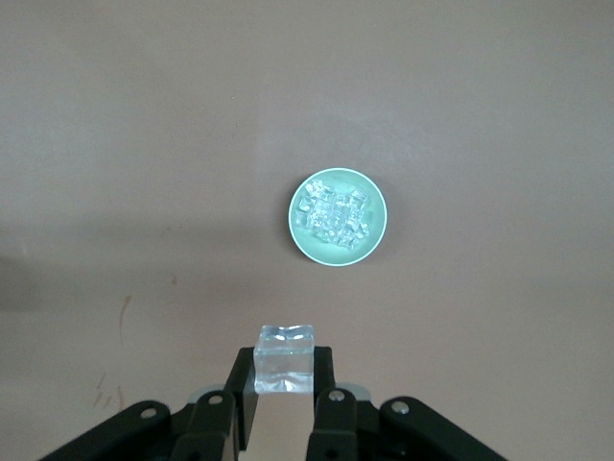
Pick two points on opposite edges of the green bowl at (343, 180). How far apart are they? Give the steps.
Actual size ≈ 13.7 cm
Edge pixels: (338, 168), (338, 265)
Size in the image = 265 - 168 = 97 px
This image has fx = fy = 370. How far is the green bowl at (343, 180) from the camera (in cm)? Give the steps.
Depth = focal length · actual size / size in the image = 370 · 13.7 / 97 = 52.3 cm
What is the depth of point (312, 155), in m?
0.546
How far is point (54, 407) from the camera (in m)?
0.587
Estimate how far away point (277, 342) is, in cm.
15.3
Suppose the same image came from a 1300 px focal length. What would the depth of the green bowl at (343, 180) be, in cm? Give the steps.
Depth = focal length · actual size / size in the image = 1300 · 13.7 / 97 = 183.6 cm
